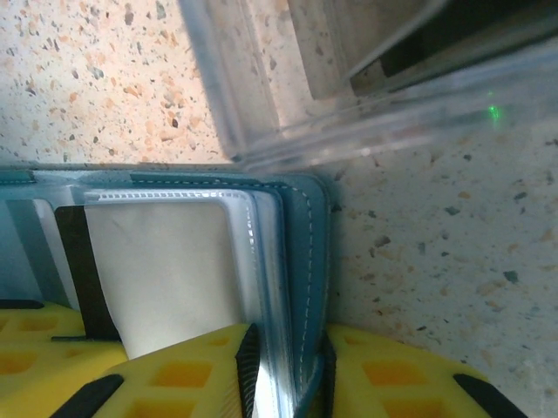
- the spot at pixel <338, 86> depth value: 6.9 centimetres
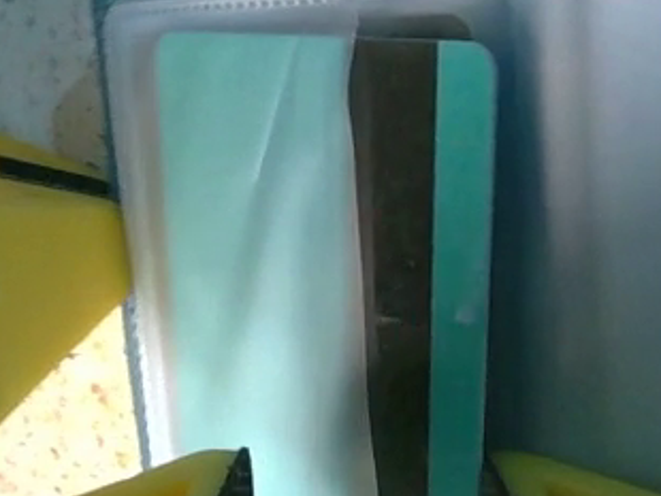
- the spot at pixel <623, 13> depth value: 7.9 centimetres
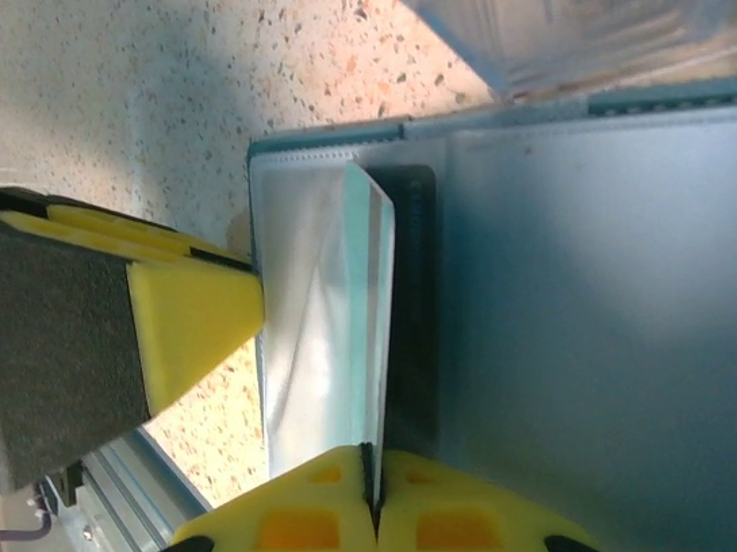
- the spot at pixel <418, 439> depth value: 11.1 centimetres
